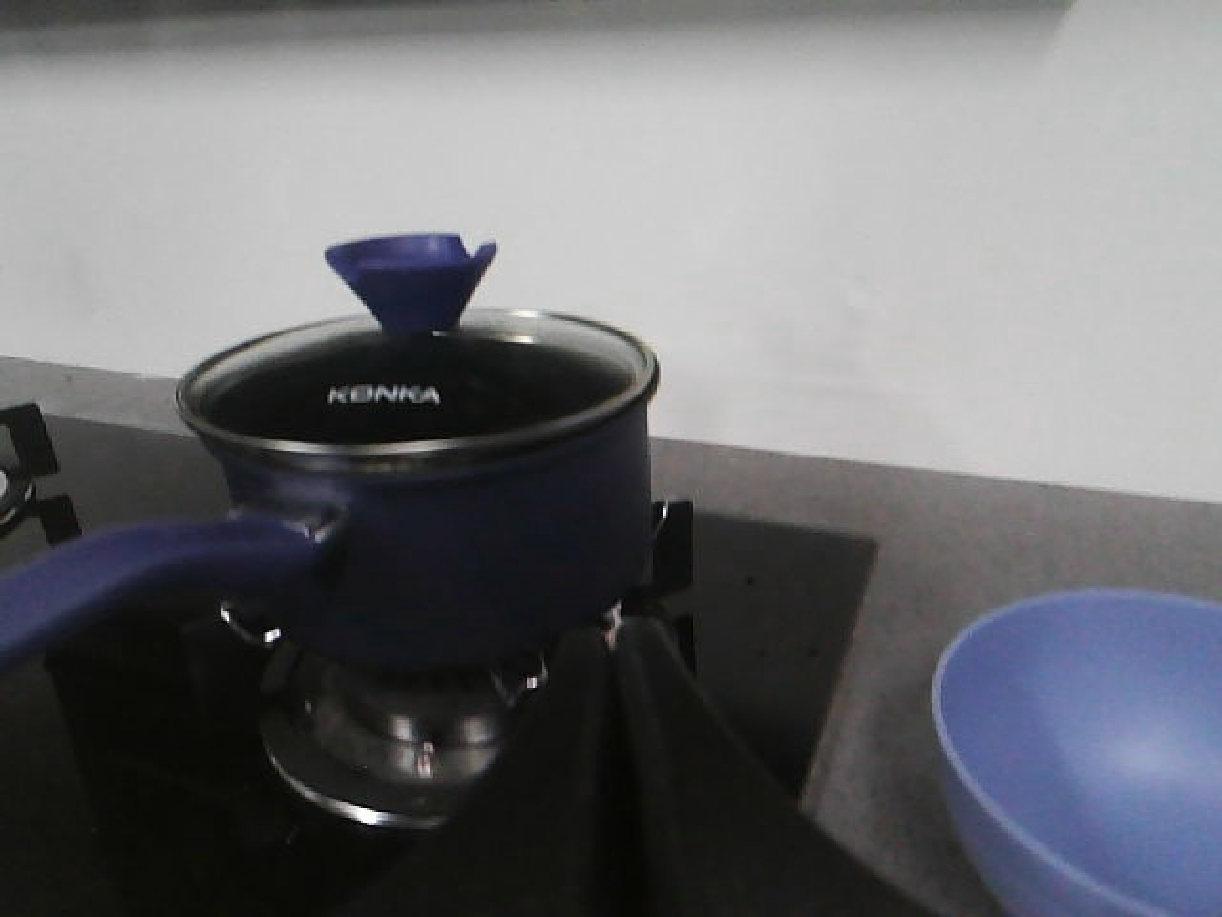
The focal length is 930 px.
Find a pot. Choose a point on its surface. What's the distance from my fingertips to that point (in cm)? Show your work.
Where the fingertips would meet: at (623, 692), depth ≈ 11.7 cm
Pot: at (440, 472), depth ≈ 28.4 cm
Ahead = object depth - fingertip depth = 28.4 - 11.7 = 16.7 cm
Right of the fingertips ≈ -5.5 cm
Down from the fingertips ≈ -2.1 cm
Distance = √(ahead² + right² + down²) = √(16.7² + (-5.5)² + (-2.1)²) = 17.7 cm
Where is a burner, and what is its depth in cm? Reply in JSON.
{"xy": [384, 749], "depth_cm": 36.6}
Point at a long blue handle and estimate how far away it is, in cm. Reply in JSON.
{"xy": [239, 554], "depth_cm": 26.0}
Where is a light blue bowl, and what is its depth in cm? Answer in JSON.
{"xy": [1075, 698], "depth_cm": 34.0}
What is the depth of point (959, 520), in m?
0.519
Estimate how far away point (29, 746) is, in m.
0.396
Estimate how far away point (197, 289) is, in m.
0.736
